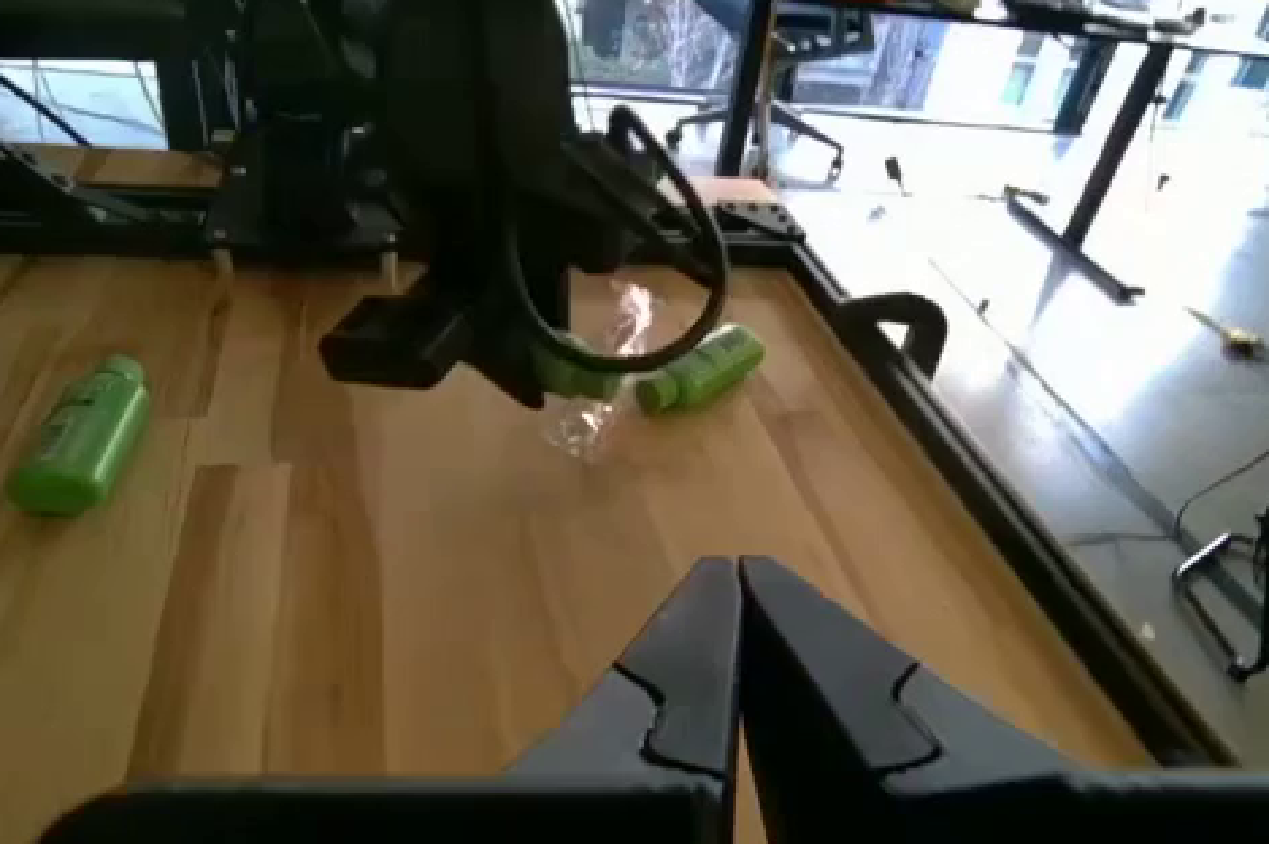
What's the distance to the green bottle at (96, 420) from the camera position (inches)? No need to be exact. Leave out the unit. 16
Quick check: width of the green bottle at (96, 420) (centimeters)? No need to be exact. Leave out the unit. 4
